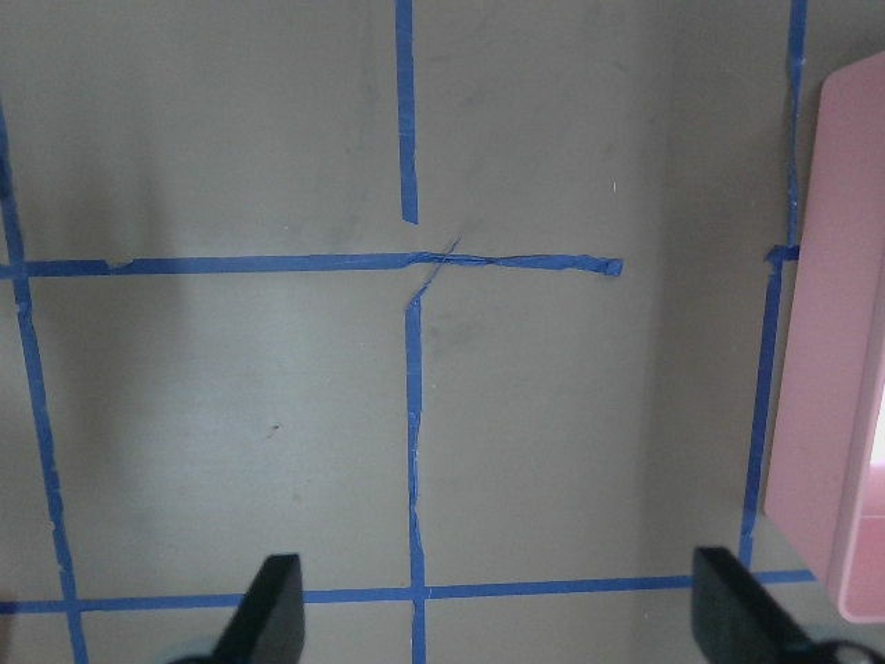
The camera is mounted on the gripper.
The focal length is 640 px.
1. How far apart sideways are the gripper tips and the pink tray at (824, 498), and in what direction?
21.2 cm to the right
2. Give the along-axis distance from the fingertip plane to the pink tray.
21.5 cm
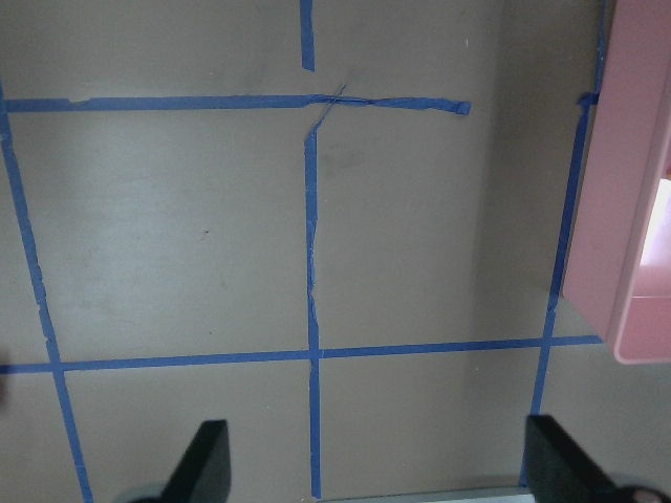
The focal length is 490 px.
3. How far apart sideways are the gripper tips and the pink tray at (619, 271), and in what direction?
21.2 cm to the right
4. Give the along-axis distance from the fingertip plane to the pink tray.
23.2 cm
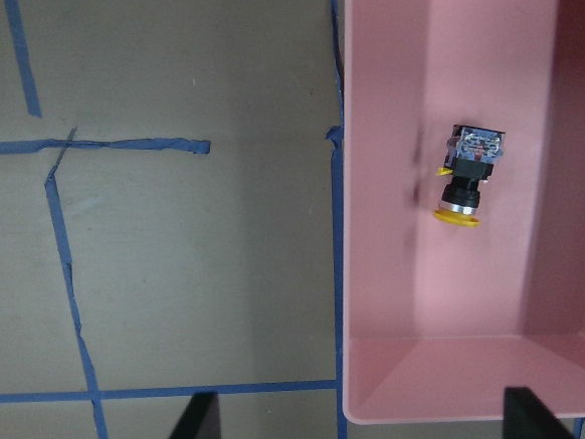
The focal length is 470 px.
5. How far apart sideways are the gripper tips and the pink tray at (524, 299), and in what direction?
16.9 cm to the right
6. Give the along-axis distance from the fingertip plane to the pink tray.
26.2 cm
